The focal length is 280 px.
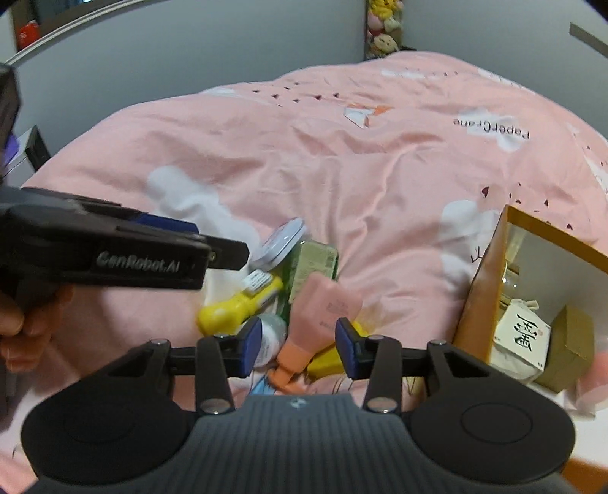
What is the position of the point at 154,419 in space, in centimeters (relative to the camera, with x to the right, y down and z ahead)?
(-3.1, 3.5, 4.8)

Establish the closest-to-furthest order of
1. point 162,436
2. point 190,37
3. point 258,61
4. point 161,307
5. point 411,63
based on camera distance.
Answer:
point 162,436
point 161,307
point 411,63
point 190,37
point 258,61

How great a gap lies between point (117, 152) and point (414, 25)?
2.21 m

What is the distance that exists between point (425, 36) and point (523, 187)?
1926 mm

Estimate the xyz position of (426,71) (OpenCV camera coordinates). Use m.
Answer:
(0.398, -0.577, 0.689)

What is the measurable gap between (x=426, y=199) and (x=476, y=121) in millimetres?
358

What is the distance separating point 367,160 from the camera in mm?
351

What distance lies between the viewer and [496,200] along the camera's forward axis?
0.942ft

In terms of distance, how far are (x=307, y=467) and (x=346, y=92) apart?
66.9 centimetres

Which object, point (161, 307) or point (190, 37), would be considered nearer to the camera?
point (161, 307)

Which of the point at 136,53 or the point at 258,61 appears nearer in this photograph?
the point at 136,53

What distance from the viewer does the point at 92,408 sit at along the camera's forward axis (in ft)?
0.15

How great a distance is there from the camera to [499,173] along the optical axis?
36.1cm

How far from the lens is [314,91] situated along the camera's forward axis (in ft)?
1.73

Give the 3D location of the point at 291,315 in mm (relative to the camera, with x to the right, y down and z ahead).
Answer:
(-6, 49, 231)

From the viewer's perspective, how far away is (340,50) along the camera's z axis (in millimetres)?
1585

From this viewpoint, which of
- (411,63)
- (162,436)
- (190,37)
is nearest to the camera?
(162,436)

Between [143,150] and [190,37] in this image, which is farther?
[190,37]

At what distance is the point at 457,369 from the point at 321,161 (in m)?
0.29

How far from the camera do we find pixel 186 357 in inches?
3.26

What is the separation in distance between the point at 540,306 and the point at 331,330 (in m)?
0.23

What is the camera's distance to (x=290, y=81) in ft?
2.00

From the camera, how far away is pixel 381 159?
357 millimetres
